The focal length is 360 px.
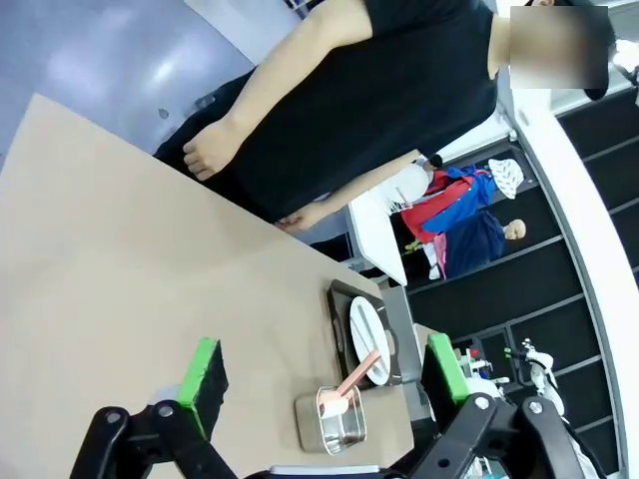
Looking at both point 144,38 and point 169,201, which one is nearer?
point 169,201

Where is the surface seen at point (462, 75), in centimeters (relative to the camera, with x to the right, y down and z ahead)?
(26.1, -30.8, 57.1)

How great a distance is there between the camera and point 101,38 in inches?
60.97

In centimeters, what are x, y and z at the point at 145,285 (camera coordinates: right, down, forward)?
(-22.2, 5.2, 42.8)

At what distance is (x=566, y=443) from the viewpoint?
0.235 feet

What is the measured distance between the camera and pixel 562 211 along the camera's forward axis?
3.936 metres

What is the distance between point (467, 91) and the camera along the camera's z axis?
601 mm

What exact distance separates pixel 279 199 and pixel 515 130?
4.851m

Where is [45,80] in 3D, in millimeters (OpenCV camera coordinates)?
(-1240, -750, 1184)

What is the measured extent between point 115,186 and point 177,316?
0.197 meters

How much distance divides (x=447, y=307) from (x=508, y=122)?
2754 millimetres

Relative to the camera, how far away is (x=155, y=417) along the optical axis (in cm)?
9.0

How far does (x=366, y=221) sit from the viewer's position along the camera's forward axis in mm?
1486

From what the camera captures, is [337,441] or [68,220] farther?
[337,441]

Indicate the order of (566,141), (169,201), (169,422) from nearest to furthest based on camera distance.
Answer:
1. (169,422)
2. (169,201)
3. (566,141)

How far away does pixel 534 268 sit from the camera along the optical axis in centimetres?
416.1

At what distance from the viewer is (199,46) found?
8.201ft

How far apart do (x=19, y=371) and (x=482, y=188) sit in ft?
7.812

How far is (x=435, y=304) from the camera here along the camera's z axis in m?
4.762

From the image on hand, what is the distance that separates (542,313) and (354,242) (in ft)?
12.970

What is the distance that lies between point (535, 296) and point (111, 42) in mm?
5065

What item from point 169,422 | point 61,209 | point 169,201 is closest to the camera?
point 169,422
